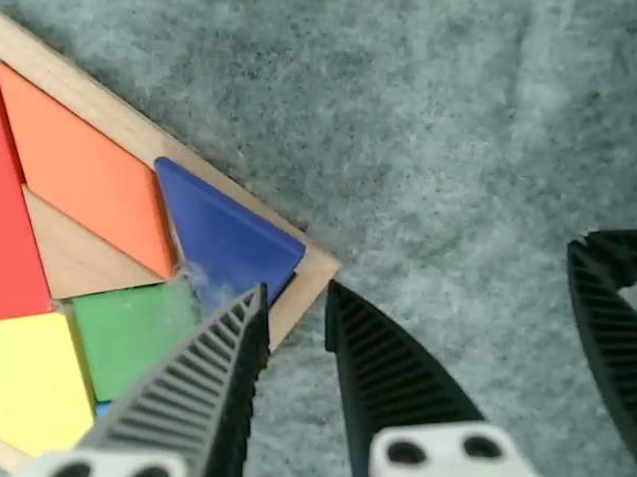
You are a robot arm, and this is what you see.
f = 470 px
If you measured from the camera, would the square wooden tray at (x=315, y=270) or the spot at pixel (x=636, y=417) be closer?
the spot at pixel (x=636, y=417)
